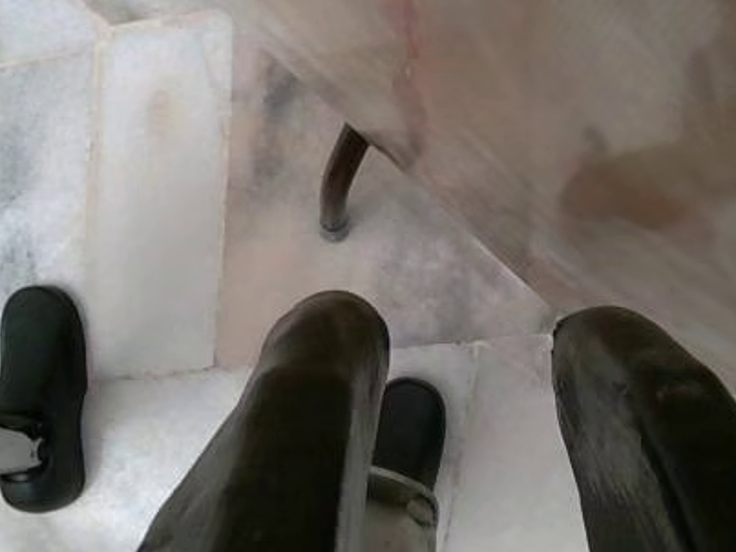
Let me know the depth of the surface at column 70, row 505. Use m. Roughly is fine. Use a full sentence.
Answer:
The depth of the surface at column 70, row 505 is 0.68 meters.
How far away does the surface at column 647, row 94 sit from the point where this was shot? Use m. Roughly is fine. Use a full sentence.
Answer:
Looking through the camera, the surface at column 647, row 94 is about 0.12 meters away.
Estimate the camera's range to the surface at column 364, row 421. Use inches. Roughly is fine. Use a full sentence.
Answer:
The camera sees the surface at column 364, row 421 at a depth of 3 inches.
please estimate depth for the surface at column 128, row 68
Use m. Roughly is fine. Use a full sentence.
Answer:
The distance from the camera to the surface at column 128, row 68 is 0.67 meters.
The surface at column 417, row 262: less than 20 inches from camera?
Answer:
nope
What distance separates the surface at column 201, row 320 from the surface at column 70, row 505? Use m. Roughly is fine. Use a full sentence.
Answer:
The segment joining the surface at column 201, row 320 and the surface at column 70, row 505 has a length of 0.20 meters.
